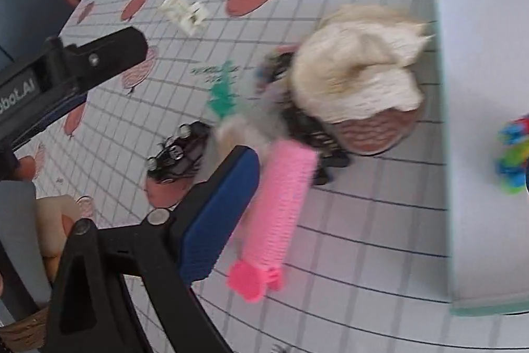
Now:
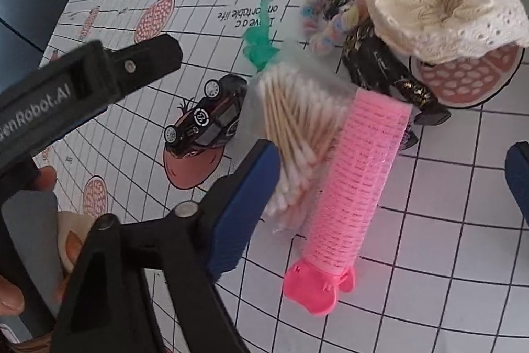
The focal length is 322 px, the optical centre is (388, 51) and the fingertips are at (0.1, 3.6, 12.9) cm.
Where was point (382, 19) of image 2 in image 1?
[297, 89]
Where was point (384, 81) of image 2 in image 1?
[305, 133]
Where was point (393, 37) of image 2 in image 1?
[305, 102]
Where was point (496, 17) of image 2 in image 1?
[377, 89]
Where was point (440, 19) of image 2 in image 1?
[346, 88]
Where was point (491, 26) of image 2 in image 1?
[370, 97]
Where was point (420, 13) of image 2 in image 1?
[332, 83]
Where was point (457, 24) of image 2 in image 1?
[348, 94]
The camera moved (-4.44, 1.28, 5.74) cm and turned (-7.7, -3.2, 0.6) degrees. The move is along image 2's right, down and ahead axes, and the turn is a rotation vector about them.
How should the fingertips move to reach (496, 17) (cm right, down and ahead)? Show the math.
In image 1: (377, 89)
Lens distortion: small
Corrected for the turn = (377, 89) rotated by (7.7, 3.2, -0.6) degrees = (395, 46)
Shift in x = 395 - 496 = -101 px
Pixels from centre = 395 - 388 = 7 px
Depth = (focal length · move right - pixels from centre · move ahead) / shift = (322 · (-4.44) - 7 · 5.74) / (-101) = (-1429.68 - 40.18) / (-101) = -1469.86 / (-101) = 14.6 cm
Right of the camera ≈ 5.1 cm
Down from the camera ≈ -1.6 cm
From the fingertips = (right, down, depth) - fingertips = (5.1, -1.6, 14.6) - (0.1, 3.6, 12.9) = (5.0, -5.2, 1.7) cm
Would closing now pinch that exact spot? no
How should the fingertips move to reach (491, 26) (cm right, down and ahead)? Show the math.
In image 1: (370, 97)
Lens distortion: small
Corrected for the turn = (370, 97) rotated by (7.7, 3.2, -0.6) degrees = (388, 53)
Shift in x = 388 - 491 = -103 px
Pixels from centre = 388 - 388 = 0 px
Depth = (focal length · move right - pixels from centre · move ahead) / shift = (322 · (-4.44) - 0 · 5.74) / (-103) = (-1429.68 - 0) / (-103) = -1429.68 / (-103) = 13.9 cm
Right of the camera ≈ 4.6 cm
Down from the camera ≈ -1.1 cm
From the fingertips = (right, down, depth) - fingertips = (4.6, -1.1, 13.9) - (0.1, 3.6, 12.9) = (4.5, -4.7, 1.0) cm
Would closing now pinch that exact spot? no
